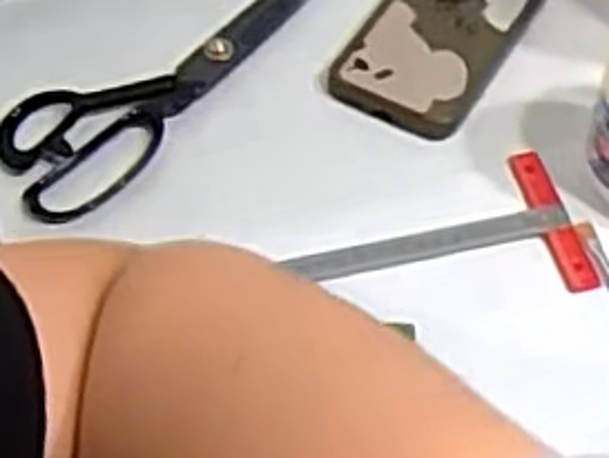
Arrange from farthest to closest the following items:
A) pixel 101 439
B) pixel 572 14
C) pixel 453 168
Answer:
pixel 572 14
pixel 453 168
pixel 101 439

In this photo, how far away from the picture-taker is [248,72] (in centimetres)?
73.0

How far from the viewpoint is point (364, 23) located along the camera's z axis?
0.756 meters

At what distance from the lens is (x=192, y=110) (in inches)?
28.13

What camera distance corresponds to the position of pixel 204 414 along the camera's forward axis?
324 millimetres

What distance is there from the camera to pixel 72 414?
1.095 ft

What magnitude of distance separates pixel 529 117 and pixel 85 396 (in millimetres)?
432

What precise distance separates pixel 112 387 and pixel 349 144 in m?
0.403

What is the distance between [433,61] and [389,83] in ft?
0.112

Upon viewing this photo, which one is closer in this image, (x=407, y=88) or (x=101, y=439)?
(x=101, y=439)

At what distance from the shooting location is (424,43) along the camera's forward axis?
0.746 meters

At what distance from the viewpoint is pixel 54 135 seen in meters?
0.692

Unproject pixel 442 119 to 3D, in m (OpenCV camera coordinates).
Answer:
(0.075, -0.060, 0.710)

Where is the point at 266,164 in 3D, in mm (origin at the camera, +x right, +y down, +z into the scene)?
(-21, -35, 710)

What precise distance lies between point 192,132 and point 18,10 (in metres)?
0.152

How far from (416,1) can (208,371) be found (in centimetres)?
48.0

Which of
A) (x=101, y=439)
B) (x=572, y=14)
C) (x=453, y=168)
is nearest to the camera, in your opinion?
(x=101, y=439)

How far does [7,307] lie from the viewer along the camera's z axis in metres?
0.340

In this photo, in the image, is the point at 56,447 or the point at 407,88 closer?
the point at 56,447

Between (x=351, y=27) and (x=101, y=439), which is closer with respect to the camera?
(x=101, y=439)

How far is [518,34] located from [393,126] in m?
0.103

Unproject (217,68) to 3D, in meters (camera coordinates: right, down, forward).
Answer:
(-0.048, -0.089, 0.724)

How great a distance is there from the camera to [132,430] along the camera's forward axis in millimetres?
328
